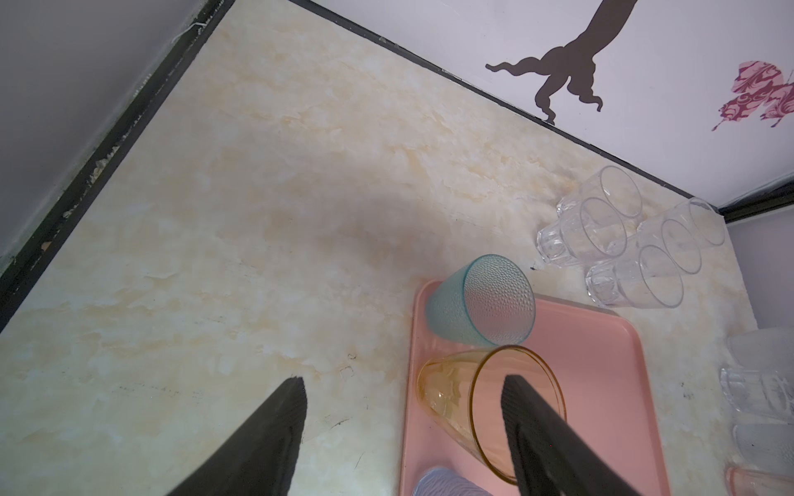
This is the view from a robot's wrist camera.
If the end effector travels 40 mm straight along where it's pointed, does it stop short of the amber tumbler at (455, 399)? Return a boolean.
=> true
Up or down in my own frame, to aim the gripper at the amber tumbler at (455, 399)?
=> down
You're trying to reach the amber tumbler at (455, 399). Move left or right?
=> right
